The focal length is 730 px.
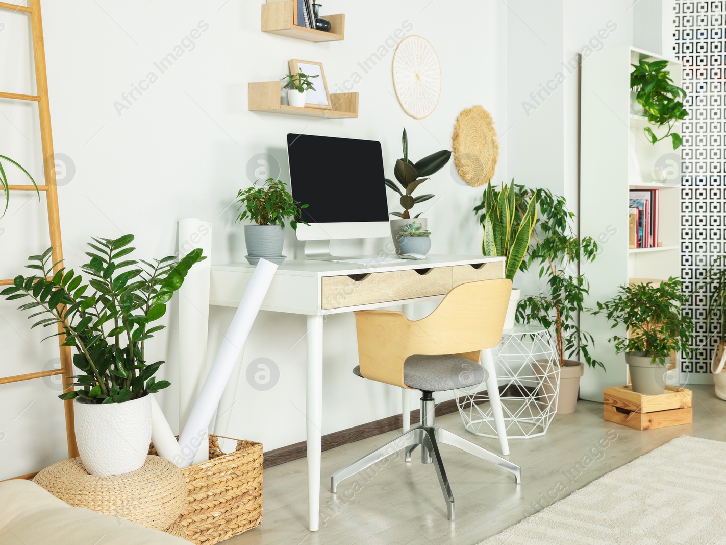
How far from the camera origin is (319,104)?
2979 mm

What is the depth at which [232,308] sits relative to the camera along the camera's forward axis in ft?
9.35

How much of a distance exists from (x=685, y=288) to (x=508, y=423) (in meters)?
1.66

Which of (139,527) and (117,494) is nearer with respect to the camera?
(139,527)

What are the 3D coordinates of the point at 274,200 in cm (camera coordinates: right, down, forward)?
(-33, -27, 269)

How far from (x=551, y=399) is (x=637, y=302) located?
658mm

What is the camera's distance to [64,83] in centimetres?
231

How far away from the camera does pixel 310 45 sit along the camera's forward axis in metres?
3.12

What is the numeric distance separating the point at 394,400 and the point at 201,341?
1.39m

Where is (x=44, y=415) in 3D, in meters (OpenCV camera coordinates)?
(-1.01, 0.45, 2.30)

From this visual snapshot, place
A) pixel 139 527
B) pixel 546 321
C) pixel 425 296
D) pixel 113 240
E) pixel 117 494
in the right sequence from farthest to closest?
pixel 546 321
pixel 425 296
pixel 113 240
pixel 117 494
pixel 139 527

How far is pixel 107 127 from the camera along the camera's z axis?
8.00 ft

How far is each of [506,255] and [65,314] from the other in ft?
7.59

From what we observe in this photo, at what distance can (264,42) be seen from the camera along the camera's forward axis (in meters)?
2.93

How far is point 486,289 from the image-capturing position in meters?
2.61

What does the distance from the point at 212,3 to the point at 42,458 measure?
5.63ft

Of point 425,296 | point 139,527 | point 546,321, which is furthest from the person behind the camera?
point 546,321

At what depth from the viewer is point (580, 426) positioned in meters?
3.58

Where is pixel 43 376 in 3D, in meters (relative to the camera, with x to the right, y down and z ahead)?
(-0.99, 0.32, 2.24)

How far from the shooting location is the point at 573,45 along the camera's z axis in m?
4.03

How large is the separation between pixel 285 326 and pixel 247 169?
0.68 meters

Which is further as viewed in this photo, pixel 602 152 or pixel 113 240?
pixel 602 152

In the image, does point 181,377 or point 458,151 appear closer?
point 181,377
